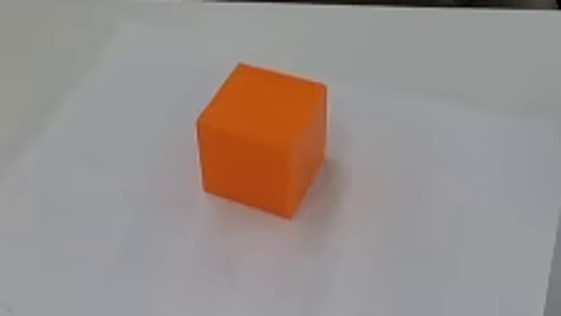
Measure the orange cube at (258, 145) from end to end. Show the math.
Actual size ≈ 6.8 cm
Endpoints: (241, 201), (282, 73)
Size in the image = √((282 − 241)² + (201 − 73)²) = 134 px
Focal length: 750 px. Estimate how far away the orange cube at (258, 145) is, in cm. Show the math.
Distance from the camera = focal length × actual size / size in the image = 750 × 6.8 / 134 = 38.1 cm
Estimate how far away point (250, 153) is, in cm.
35.8
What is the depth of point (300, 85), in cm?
37.6
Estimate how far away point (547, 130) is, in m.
0.408
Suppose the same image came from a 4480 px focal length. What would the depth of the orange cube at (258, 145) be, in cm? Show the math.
Distance from the camera = focal length × actual size / size in the image = 4480 × 6.8 / 134 = 227.3 cm
